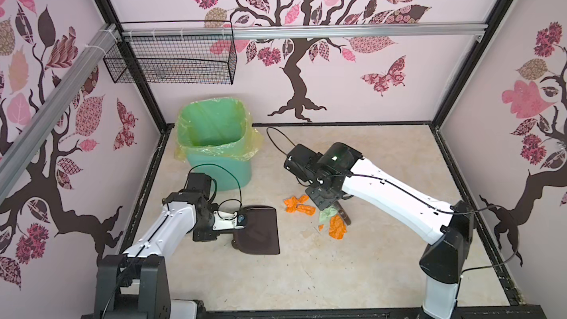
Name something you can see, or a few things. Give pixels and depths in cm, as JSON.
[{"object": "black wire mesh basket", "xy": [172, 53], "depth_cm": 96.4}]
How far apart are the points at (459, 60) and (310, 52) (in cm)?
55.3
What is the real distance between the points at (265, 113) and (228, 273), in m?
0.660
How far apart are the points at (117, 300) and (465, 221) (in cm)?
56.3
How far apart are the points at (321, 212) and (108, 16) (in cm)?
89.4
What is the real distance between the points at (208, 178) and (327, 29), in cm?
61.0
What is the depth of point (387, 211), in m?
0.516
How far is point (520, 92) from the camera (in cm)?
83.5
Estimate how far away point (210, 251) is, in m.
0.894
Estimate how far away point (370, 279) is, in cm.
84.3
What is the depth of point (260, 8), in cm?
90.1
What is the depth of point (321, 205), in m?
0.694
